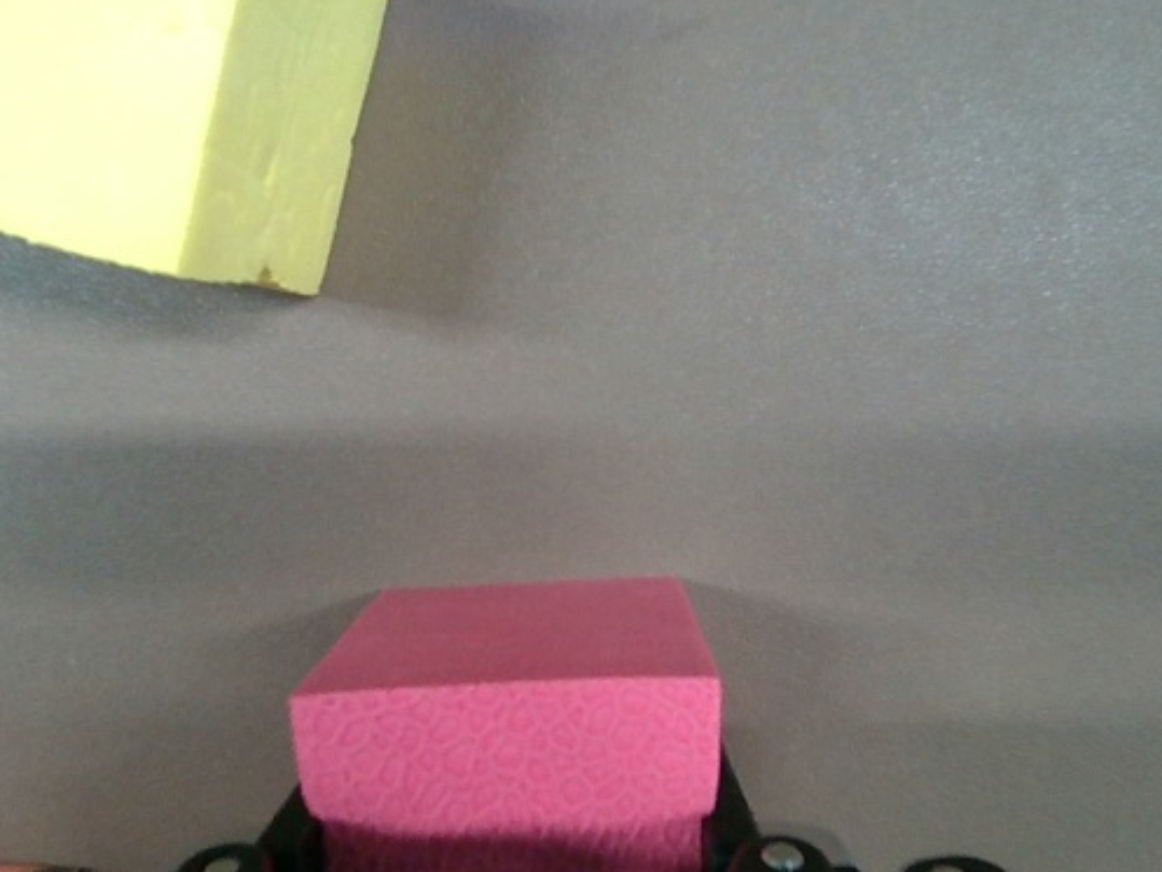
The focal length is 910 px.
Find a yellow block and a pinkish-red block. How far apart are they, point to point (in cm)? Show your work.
Yellow block: at (115, 68), depth ≈ 11.4 cm
Pinkish-red block: at (489, 707), depth ≈ 11.9 cm
Difference across the image ≈ 9.5 cm
Depth difference = 11.9 - 11.4 = 0.5 cm
Distance = √(difference across the image² + depth difference²) = √(9.5² + 0.5²) = 9.5 cm
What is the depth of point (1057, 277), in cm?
17.1
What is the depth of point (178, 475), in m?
0.179
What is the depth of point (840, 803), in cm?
18.3
